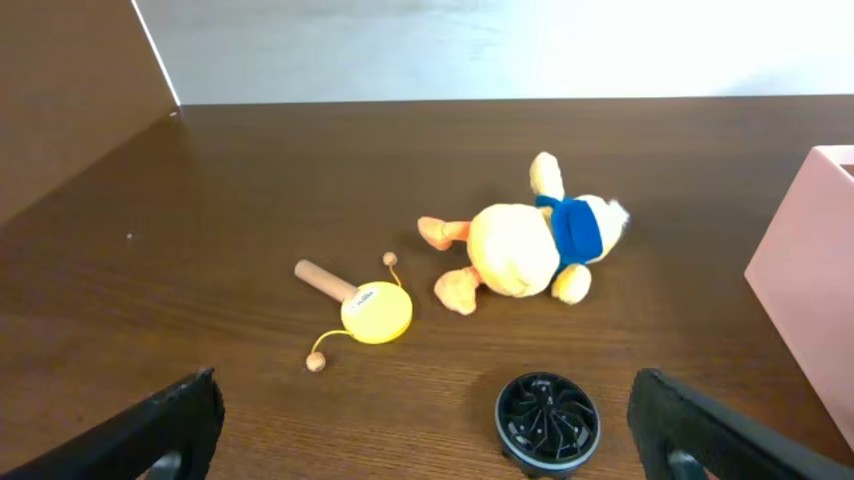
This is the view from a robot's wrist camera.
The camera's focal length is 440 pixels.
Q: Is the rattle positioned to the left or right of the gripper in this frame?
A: left
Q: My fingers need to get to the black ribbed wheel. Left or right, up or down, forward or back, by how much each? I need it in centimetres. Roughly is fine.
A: 6 right, 10 down and 9 forward
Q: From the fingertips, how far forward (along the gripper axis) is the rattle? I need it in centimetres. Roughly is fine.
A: 19
